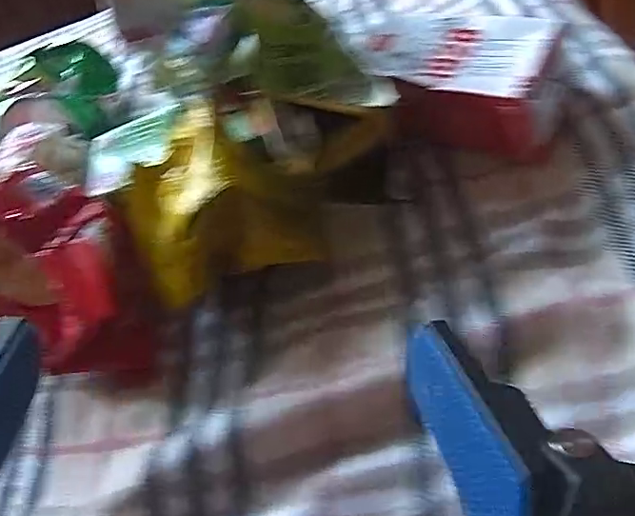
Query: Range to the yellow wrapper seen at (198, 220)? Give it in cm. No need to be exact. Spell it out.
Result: Eighteen centimetres.
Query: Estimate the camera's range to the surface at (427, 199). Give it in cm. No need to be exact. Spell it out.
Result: Twenty-one centimetres.
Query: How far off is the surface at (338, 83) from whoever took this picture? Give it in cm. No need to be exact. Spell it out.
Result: Twenty centimetres.
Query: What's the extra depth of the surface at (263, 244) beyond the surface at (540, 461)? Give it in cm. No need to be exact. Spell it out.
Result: Twelve centimetres.
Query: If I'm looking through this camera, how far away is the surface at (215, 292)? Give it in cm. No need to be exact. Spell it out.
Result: Twenty-one centimetres.
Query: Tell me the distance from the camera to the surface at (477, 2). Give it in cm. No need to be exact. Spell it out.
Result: Twenty-seven centimetres.
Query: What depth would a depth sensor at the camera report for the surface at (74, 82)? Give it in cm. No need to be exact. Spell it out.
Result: Thirty-one centimetres.
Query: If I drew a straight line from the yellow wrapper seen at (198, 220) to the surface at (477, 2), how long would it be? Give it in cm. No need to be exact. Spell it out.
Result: Nineteen centimetres.
